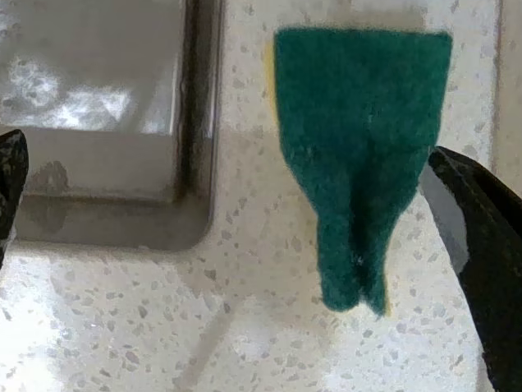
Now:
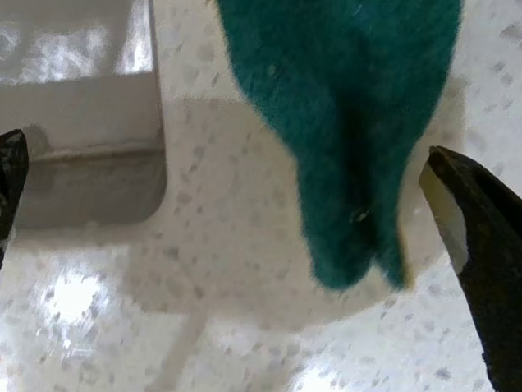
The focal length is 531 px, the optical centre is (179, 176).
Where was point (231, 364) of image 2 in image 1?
[243, 367]
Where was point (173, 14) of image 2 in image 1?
[238, 100]
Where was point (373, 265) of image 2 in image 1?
[361, 299]
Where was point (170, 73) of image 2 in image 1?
[229, 141]
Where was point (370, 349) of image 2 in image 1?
[349, 368]
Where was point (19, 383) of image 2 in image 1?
[72, 363]
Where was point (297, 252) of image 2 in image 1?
[304, 286]
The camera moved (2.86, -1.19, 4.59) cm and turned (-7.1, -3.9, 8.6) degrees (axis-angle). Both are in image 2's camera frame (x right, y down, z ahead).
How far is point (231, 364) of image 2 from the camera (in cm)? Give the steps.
Same point in image 1: (243, 367)
Lens distortion: small
Corrected for the turn = (243, 367) rotated by (7.1, 3.9, -8.6) degrees = (300, 284)
Shift in y = 284 − 364 = -80 px
Pixels from centre = 284 − 176 = 108 px
Depth = (focal length × move down − pixels from centre × move ahead) / shift = (531 × (-1.19) − 108 × 4.59) / (-80) = (-631.89 − 495.72) / (-80) = -1127.61 / (-80) = 14.1 cm
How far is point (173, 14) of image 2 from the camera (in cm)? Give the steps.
Same point in image 1: (238, 100)
Lens distortion: small
Corrected for the turn = (238, 100) rotated by (7.1, 3.9, -8.6) degrees = (259, 19)
Shift in x = 259 − 173 = 86 px
Pixels from centre = 259 − 179 = 80 px
Depth = (focal length × move right − pixels from centre × move ahead) / shift = (531 × 2.86 − 80 × 4.59) / 86 = (1518.66 − 367.2) / 86 = 1151.46 / 86 = 13.4 cm
